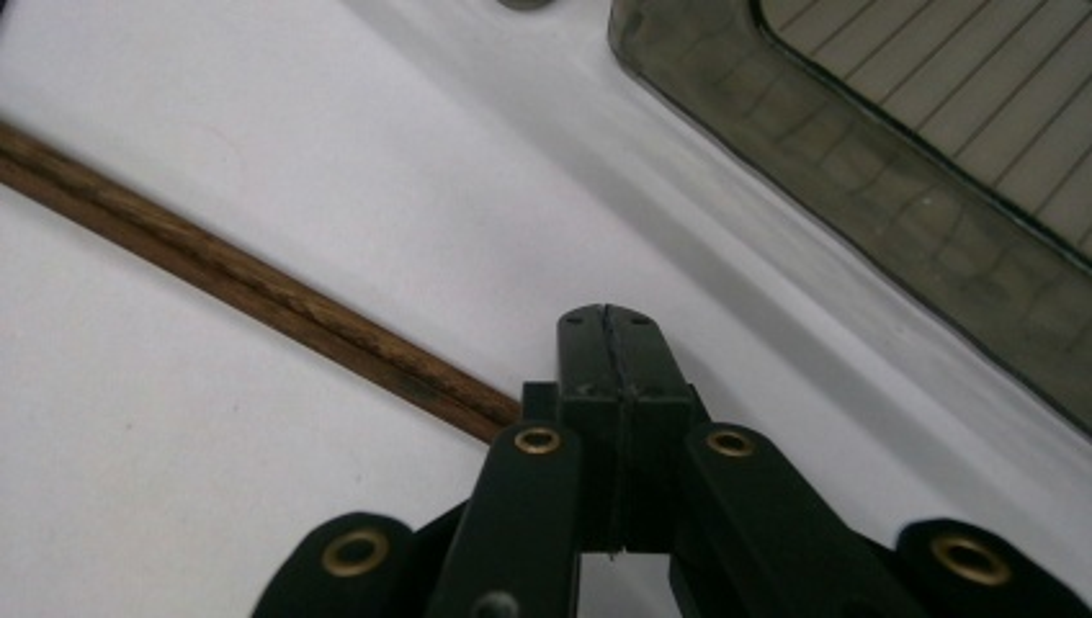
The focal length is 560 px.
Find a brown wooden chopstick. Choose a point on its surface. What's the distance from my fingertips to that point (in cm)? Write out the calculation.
Where the fingertips would meet: pixel (590, 341), depth ≈ 11.2 cm
Brown wooden chopstick: pixel (42, 173), depth ≈ 13.1 cm
Forward = object depth − fingertip depth = 13.1 − 11.2 = 1.9 cm
Right of the fingertips ≈ -12.7 cm
Down from the fingertips ≈ -3.8 cm
Straight-line distance = √(forward² + right² + down²) = √(1.9² + (-12.7)² + (-3.8)²) = 13.4 cm
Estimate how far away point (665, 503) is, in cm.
7.3
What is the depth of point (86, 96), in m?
0.139
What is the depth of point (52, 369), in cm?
11.4
